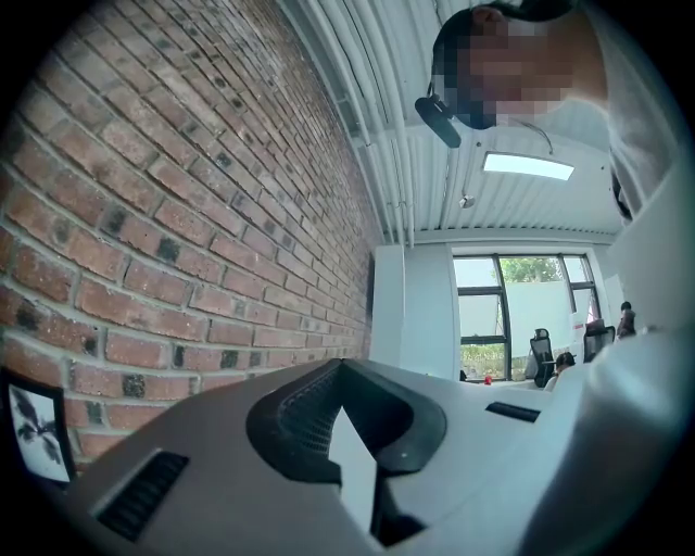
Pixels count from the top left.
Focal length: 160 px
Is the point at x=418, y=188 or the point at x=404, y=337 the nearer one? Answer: The point at x=418, y=188.
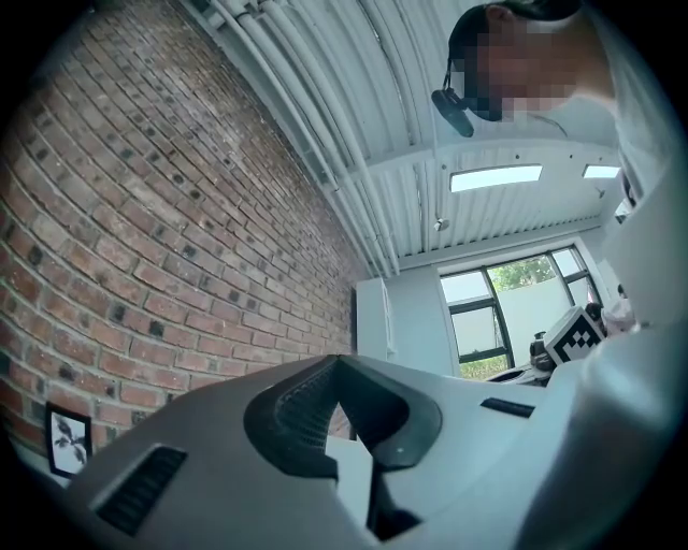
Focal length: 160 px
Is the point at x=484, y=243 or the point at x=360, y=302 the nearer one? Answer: The point at x=360, y=302.
